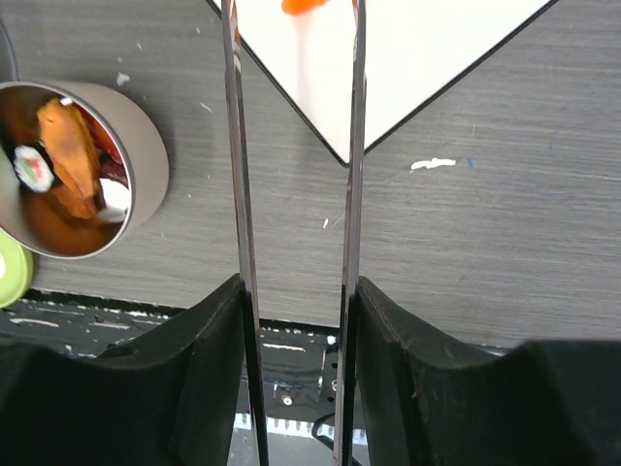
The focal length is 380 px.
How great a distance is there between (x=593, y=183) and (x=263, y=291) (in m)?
0.27

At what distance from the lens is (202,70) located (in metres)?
0.27

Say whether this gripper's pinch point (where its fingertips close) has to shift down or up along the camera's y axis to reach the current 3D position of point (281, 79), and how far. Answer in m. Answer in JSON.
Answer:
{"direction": "up", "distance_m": 0.122}

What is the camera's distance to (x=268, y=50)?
0.805 ft

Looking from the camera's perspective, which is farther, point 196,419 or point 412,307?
point 412,307

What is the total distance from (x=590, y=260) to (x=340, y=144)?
21.6 centimetres

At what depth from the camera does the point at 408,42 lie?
0.24 meters

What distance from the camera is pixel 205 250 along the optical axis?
0.32 meters

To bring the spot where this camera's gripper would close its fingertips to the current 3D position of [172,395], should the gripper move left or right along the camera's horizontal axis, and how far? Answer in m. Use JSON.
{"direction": "left", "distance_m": 0.020}

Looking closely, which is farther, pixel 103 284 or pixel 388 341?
pixel 103 284

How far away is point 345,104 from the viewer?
0.25 m

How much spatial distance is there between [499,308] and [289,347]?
184 millimetres

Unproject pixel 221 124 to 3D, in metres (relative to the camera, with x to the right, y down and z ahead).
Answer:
(-0.062, -0.083, 0.282)

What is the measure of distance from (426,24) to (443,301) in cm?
20.7

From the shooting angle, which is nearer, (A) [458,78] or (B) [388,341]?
(B) [388,341]

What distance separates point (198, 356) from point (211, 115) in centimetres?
23.7

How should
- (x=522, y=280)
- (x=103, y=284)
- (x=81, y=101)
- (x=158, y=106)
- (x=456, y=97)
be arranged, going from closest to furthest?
1. (x=81, y=101)
2. (x=456, y=97)
3. (x=158, y=106)
4. (x=522, y=280)
5. (x=103, y=284)

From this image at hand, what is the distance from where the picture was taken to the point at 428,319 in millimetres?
325

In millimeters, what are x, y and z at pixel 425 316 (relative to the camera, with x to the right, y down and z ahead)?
(102, 67, 324)

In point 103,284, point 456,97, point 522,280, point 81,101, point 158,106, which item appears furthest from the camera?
point 103,284

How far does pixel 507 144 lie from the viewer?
0.875 ft

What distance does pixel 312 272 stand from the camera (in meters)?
0.32

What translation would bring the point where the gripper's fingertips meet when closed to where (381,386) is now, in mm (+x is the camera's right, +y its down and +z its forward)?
(20, 17, -61)

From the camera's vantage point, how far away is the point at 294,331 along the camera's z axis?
0.34m

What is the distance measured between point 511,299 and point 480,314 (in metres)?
0.03

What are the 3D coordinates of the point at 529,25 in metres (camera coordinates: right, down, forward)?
(0.142, -0.134, 0.239)

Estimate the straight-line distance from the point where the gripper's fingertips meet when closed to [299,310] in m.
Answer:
0.19
